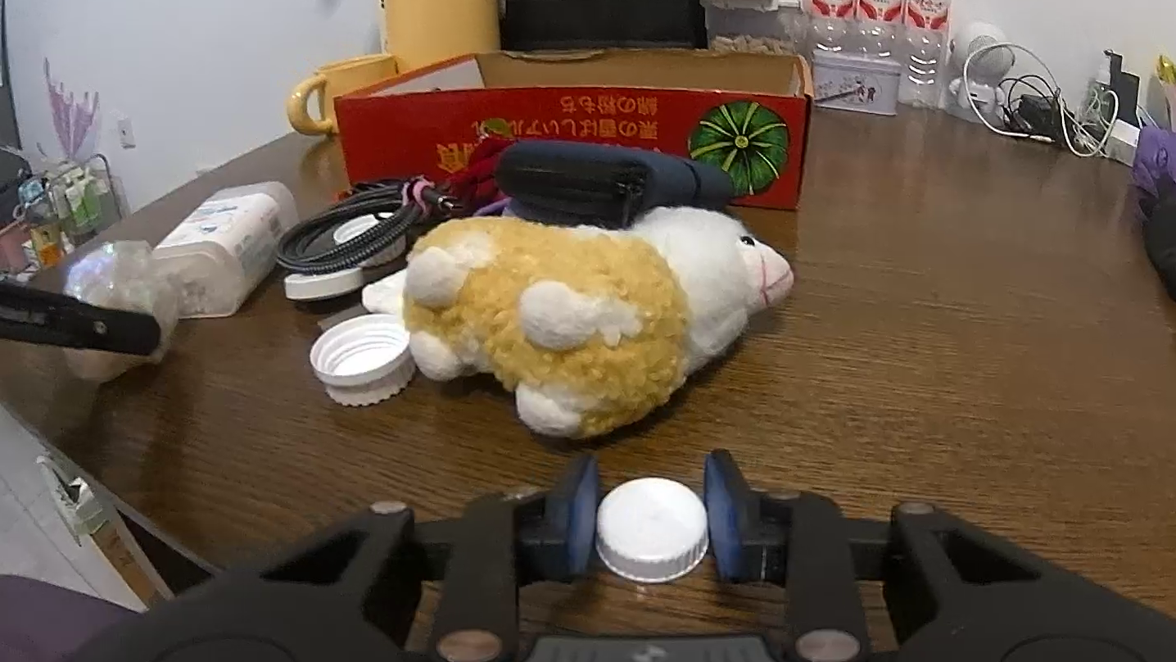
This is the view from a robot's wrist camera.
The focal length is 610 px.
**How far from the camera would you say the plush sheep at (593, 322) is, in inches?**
around 6.2 in

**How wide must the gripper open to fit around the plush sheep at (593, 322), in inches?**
around 2.4 in

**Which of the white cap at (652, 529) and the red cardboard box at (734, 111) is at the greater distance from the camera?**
the red cardboard box

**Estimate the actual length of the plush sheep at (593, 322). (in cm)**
around 11.7 cm

